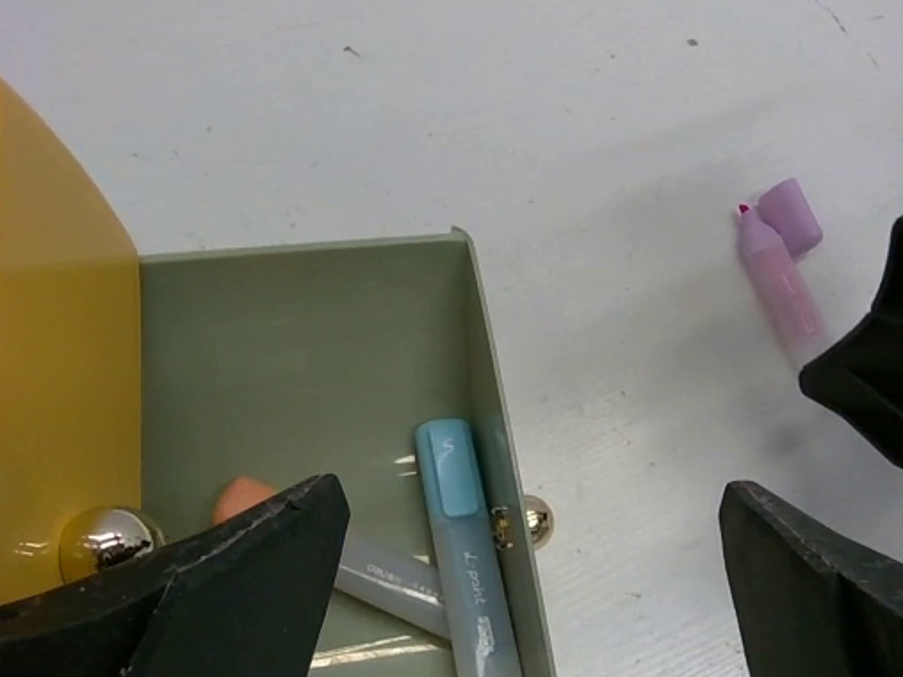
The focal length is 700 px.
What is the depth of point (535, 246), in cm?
36.9
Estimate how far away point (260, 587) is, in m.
0.111
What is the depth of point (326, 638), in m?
0.286
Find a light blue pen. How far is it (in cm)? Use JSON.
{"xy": [487, 660], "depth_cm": 26.4}
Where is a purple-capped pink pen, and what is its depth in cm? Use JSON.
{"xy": [779, 285], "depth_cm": 37.7}
